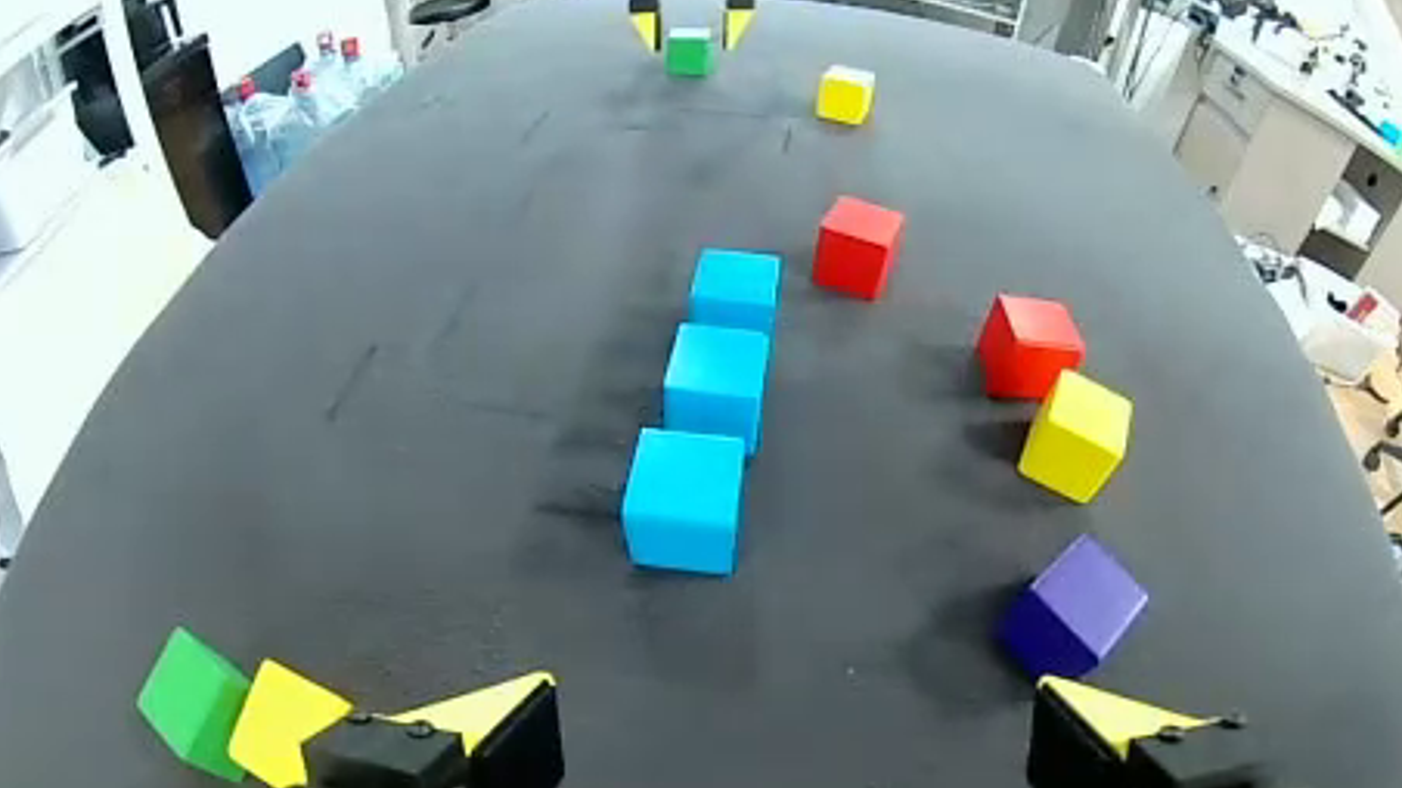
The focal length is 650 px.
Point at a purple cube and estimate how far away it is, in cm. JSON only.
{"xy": [1077, 612], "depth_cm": 16.4}
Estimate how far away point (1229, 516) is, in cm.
23.0
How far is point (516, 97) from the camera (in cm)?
39.1
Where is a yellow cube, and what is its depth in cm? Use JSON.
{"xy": [1077, 442], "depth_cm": 20.7}
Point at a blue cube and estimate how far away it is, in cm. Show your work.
Location: (683, 488)
Opposite edges: (675, 570), (688, 434)
Apparent span = sqrt((688 - 675)^2 + (570 - 434)^2) = 137 px
Real span: about 3.9 cm
Distance = focal length * real span / apparent span = 650 * 3.9 / 137 = 18.5 cm
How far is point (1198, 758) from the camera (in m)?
0.063
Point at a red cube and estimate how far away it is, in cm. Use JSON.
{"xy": [1028, 342], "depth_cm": 23.1}
